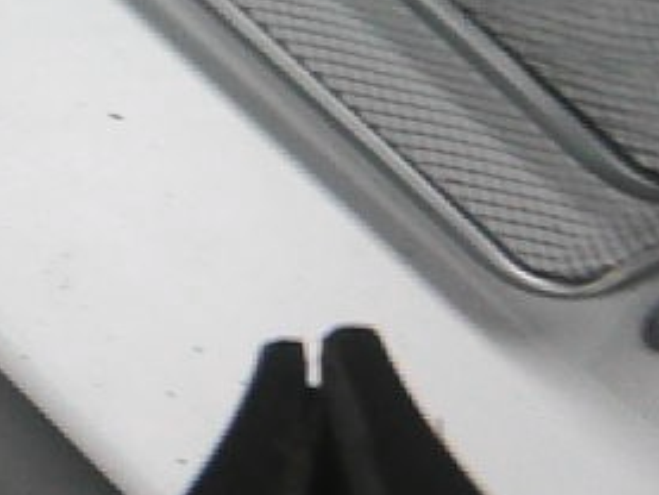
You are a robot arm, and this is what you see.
Input: Estimate depth: the point at (x=241, y=355).
Output: ~295 millimeters
Input: Which is nearer to us in this shot, the point at (x=436, y=320) or the point at (x=484, y=46)?
Output: the point at (x=484, y=46)
Input: Report the point-to-point distance between the point at (x=312, y=115) and the point at (x=436, y=320).
Output: ~62 millimeters
Input: Find the distance between the point at (x=120, y=134) and the camera.
Output: ~301 millimeters
Input: What's the length of the vector from the point at (x=120, y=134) to the point at (x=491, y=79)?
Output: ~127 millimeters
